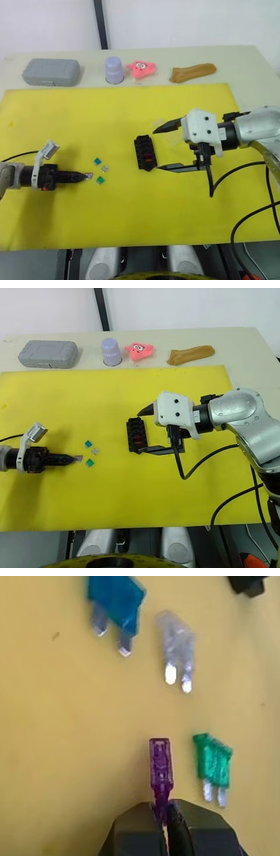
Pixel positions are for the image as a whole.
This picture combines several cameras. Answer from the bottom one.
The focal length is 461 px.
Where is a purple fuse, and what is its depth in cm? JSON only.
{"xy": [159, 766], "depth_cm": 10.3}
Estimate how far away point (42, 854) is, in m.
0.074
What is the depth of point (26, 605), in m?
0.084
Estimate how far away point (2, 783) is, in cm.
7.2
